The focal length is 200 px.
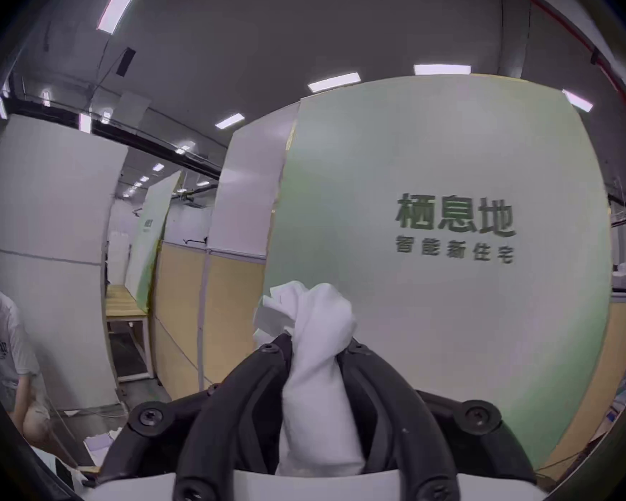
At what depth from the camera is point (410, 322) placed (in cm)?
43.3

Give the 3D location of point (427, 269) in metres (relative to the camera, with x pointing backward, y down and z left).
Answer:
(-0.433, 0.045, -0.270)

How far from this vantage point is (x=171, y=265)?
1221 millimetres

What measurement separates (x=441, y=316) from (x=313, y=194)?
501 millimetres

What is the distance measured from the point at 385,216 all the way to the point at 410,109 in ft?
1.224

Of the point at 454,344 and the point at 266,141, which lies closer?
the point at 454,344

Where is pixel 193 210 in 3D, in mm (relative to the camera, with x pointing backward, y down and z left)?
(-5968, -1347, 3969)

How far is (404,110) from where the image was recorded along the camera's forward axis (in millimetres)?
503

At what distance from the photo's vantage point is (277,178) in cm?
74.1

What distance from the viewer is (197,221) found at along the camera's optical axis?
580.7cm

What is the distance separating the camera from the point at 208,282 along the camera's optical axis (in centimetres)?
88.7

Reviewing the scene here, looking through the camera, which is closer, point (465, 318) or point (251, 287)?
point (465, 318)

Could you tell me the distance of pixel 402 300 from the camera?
0.452 metres

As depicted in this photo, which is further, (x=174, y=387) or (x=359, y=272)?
(x=174, y=387)

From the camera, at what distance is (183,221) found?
19.872ft

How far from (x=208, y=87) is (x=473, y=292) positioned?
5.414m

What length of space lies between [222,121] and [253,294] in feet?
18.697

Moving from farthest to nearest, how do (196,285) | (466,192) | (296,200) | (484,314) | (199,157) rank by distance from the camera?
(199,157) → (196,285) → (296,200) → (466,192) → (484,314)

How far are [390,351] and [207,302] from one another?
2.696 feet

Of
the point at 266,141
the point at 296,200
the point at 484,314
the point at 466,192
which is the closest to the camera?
the point at 484,314

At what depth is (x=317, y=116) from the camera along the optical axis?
67.8cm

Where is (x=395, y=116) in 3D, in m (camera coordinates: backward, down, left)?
(-0.515, -0.422, -0.259)

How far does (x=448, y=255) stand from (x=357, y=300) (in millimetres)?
255
